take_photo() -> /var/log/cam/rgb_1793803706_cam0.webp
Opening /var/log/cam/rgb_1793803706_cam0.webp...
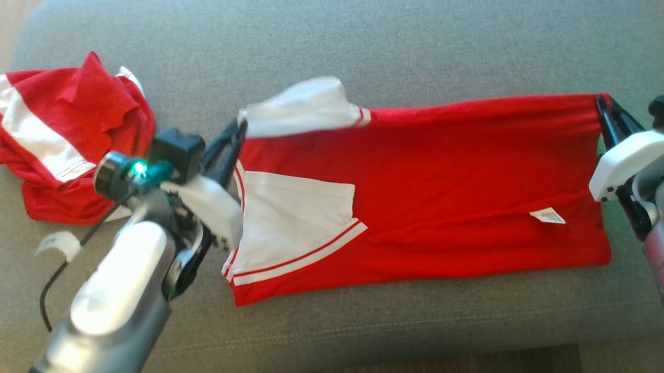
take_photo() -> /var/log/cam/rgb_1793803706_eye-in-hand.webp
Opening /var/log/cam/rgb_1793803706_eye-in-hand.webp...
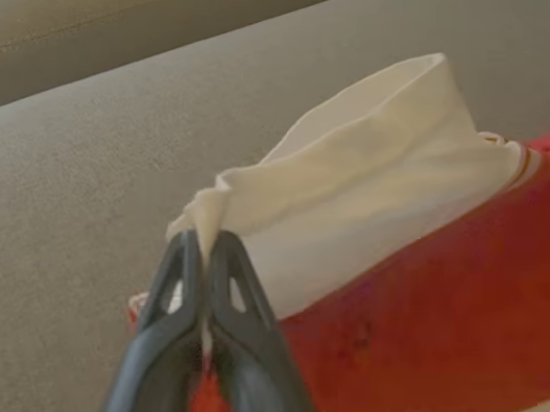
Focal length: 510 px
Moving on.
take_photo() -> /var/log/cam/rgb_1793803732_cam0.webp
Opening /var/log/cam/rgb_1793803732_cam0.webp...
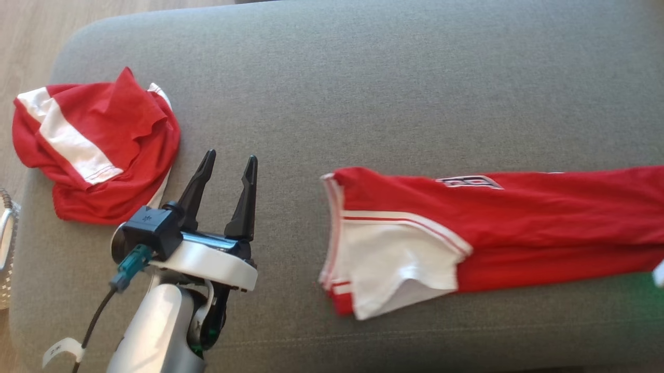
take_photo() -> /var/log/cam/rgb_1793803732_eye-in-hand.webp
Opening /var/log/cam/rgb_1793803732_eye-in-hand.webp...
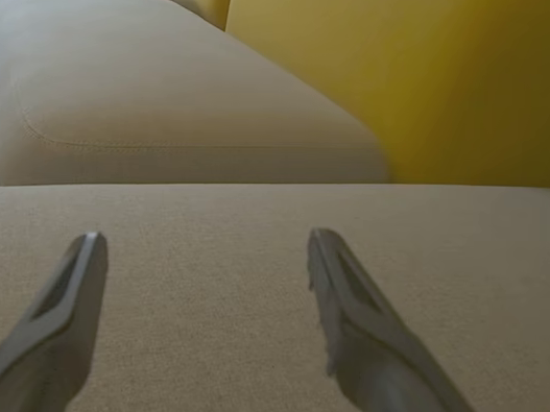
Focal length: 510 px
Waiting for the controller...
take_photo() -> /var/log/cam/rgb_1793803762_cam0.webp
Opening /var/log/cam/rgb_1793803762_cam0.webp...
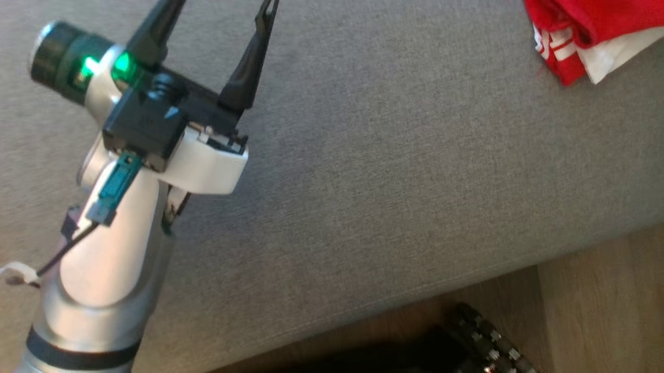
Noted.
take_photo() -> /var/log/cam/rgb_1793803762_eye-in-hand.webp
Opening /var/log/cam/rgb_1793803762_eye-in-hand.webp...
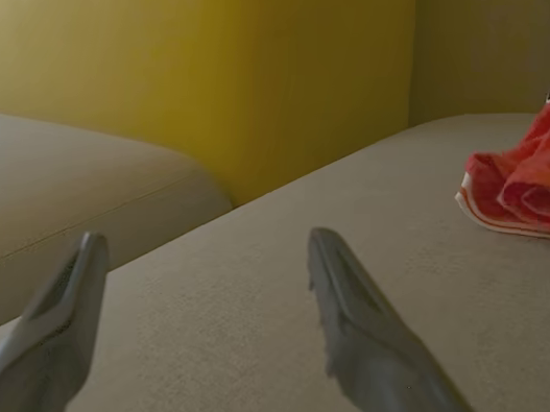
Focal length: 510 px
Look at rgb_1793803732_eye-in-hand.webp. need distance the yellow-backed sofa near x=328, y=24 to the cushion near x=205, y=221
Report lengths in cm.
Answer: 70.7 cm
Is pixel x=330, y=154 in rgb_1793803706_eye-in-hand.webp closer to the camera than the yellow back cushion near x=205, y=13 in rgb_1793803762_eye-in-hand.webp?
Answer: yep
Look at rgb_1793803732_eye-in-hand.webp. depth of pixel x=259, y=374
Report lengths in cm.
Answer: 28.0 cm
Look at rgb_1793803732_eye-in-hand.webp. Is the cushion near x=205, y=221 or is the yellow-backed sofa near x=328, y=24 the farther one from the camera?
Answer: the yellow-backed sofa
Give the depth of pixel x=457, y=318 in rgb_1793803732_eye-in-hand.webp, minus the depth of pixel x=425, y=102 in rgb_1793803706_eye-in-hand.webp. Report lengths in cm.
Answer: 20.6 cm
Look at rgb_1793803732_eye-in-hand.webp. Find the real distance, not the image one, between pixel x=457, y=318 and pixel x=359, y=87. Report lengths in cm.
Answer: 60.1 cm
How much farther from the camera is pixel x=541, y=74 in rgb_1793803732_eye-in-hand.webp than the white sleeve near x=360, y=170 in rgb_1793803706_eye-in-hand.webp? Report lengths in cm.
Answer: 57.0 cm
